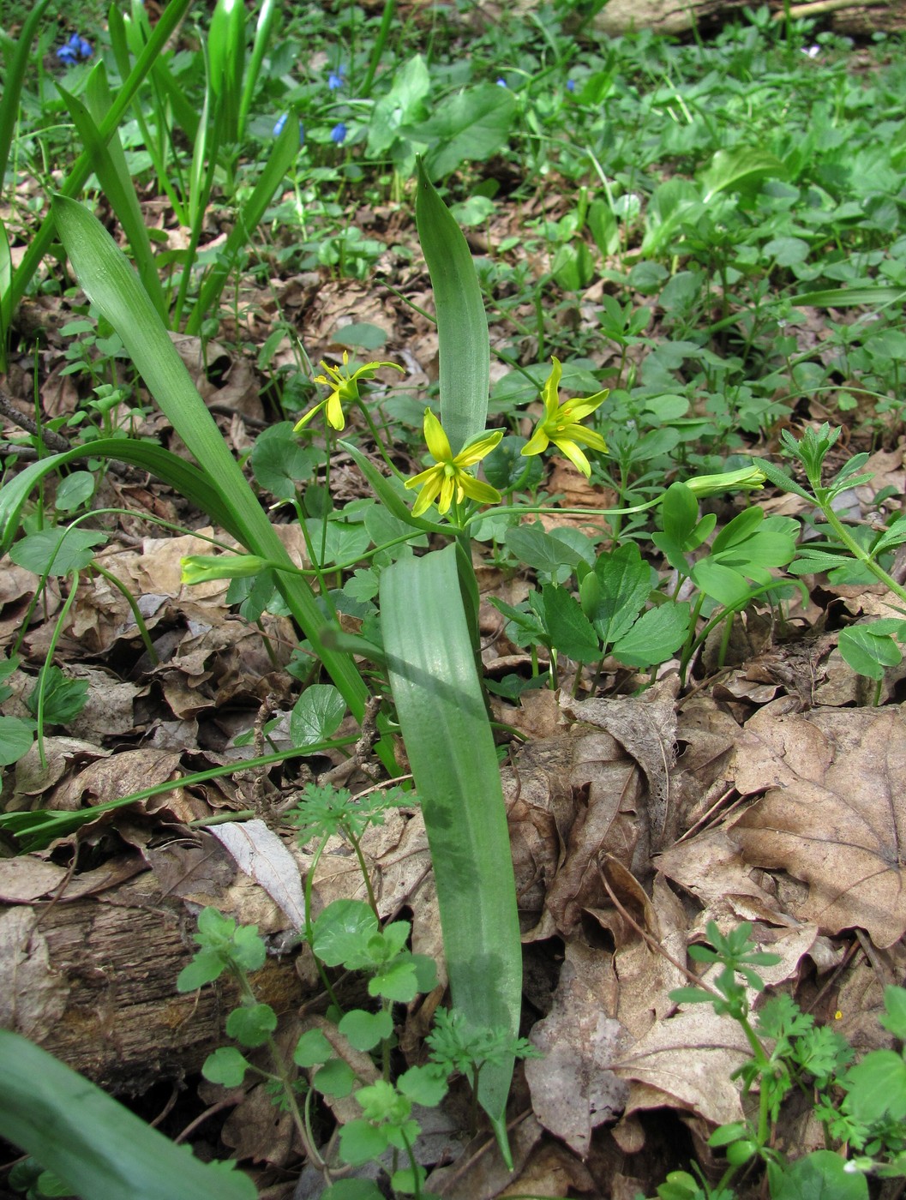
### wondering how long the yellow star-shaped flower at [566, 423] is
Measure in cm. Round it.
around 3 cm

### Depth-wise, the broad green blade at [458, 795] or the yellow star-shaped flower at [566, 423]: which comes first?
the broad green blade

